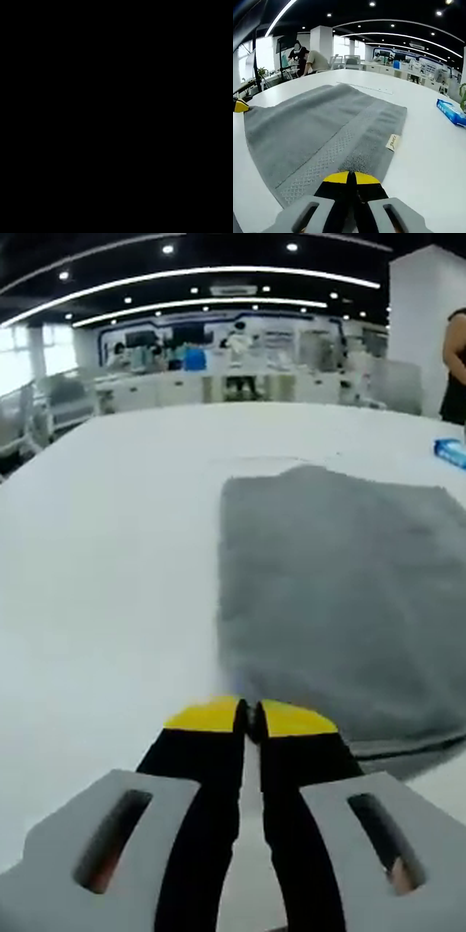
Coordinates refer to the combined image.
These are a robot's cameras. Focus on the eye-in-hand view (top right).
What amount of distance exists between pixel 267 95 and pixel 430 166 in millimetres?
665

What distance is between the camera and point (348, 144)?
0.514ft

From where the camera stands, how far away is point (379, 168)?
12.1cm

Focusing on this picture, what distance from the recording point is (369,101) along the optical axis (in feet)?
0.984

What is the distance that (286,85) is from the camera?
0.564 m

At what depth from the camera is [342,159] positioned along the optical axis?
130mm

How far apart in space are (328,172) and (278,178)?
7.3cm

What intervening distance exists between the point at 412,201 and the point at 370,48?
697.5cm

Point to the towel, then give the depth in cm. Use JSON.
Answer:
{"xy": [316, 131], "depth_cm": 17.9}

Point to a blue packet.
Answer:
(452, 112)

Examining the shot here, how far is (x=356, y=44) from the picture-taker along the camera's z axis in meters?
4.647

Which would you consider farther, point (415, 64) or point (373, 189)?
point (415, 64)

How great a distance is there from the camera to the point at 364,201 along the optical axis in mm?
54

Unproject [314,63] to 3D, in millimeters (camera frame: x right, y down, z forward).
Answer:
(-646, -988, 1650)

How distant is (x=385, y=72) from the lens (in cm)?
214.6

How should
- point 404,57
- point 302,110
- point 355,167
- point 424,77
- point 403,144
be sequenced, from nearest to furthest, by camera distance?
point 355,167
point 403,144
point 302,110
point 424,77
point 404,57

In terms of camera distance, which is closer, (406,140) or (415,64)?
(406,140)

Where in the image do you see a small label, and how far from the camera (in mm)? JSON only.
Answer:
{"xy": [392, 142], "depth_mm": 163}

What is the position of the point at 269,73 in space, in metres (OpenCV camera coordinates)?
(-2.101, -1.205, 1.932)
